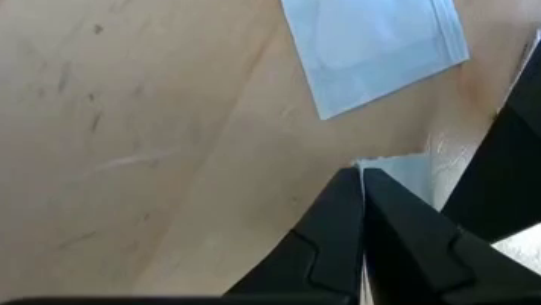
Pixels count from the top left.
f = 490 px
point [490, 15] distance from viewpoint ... 15 cm.
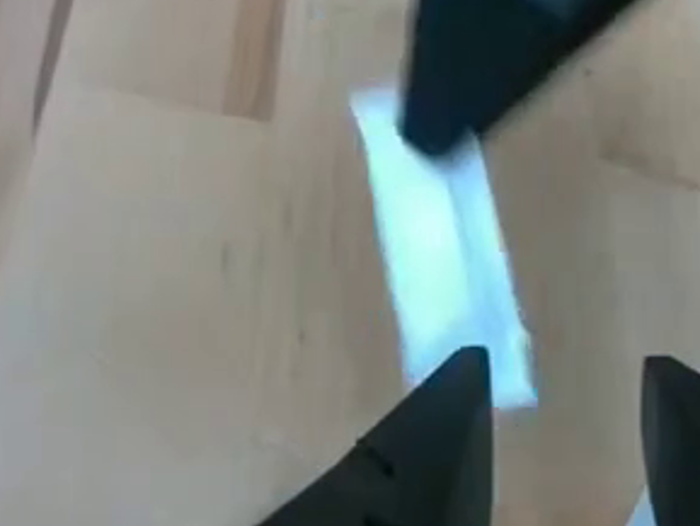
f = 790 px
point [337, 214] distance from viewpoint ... 17 cm.
